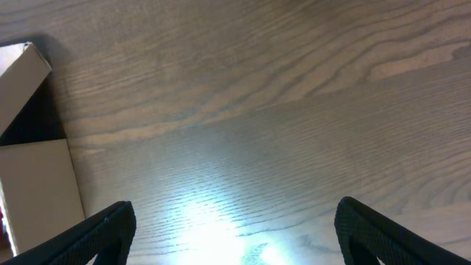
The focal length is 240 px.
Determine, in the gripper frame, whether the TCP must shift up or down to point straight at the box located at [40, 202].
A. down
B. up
A.
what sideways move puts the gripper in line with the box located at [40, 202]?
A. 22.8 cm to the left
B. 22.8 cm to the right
A.
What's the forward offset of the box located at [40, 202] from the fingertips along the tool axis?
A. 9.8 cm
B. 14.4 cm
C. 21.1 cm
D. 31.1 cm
B.
